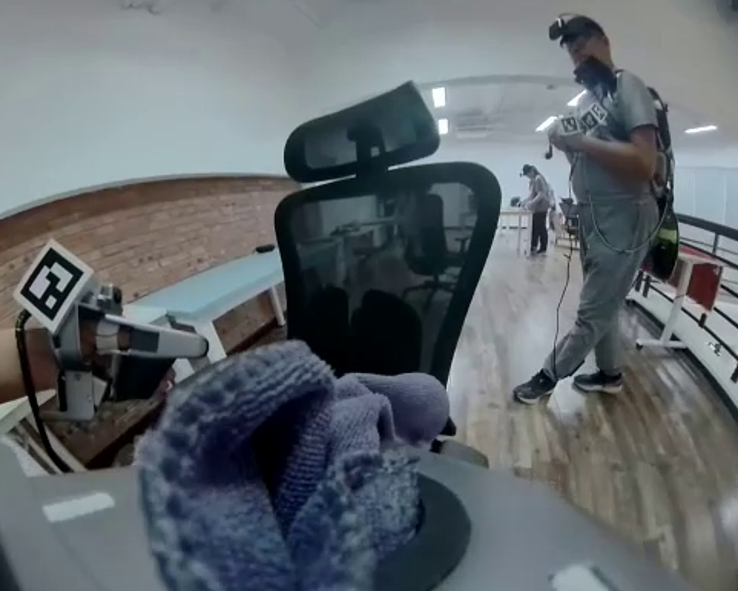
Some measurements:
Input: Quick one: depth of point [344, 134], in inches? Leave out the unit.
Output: 18.0
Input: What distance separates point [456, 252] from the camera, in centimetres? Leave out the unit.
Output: 39.5
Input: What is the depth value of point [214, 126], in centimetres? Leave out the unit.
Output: 126.5
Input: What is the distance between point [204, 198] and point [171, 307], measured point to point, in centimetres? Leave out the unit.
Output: 110.3
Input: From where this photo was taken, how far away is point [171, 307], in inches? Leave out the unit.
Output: 27.5
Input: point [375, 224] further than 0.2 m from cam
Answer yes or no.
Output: yes
